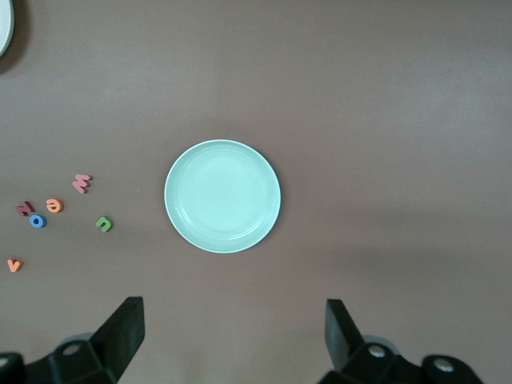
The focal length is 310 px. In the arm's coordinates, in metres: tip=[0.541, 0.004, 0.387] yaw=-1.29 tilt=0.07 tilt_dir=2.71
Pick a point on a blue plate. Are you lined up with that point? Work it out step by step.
Blue plate: pixel (221, 192)
Where the gripper would land: (260, 190)
Error right in the image: about -0.069 m
Error up in the image: about -0.004 m
Image right, in the arm's axes = (cos(yaw), sin(yaw)) = (cos(-1.29), sin(-1.29)) = (0.277, -0.961)
Image up, in the arm's axes = (-sin(yaw), cos(yaw)) = (0.961, 0.277)
Move = error right * image right + error up * image up = -0.069 * (0.277, -0.961) + (-0.004) * (0.961, 0.277) = (-0.023, 0.065) m
Target = tip + move = (0.541, 0.004) + (-0.023, 0.065) = (0.518, 0.069) m
Length of the move = sqrt((-0.023)^2 + 0.065^2) = 0.069 m
Lined up (within 0.02 m)? 0.069 >= 0.02, so no
